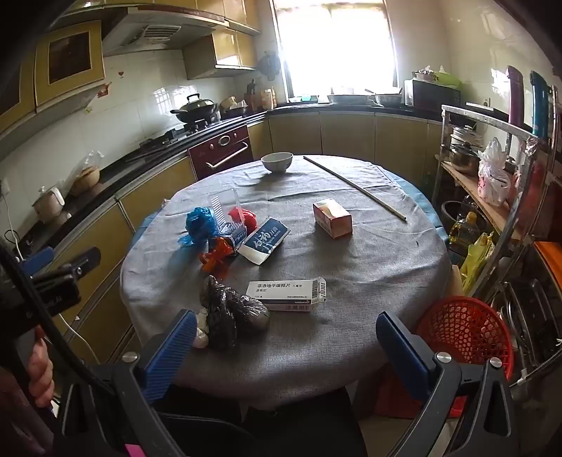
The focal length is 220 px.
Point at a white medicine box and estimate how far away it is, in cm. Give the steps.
Position in the image: (286, 290)
Endpoints: (285, 280), (287, 310)
Span in the image = sqrt((287 - 285)^2 + (310 - 280)^2) = 30 px
Actual span: about 4.7 cm
Distance from the camera = focal length * actual span / span in the image = 220 * 4.7 / 30 = 34.5 cm
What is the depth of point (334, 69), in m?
1.575
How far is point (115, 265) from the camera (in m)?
0.608
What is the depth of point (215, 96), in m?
1.655
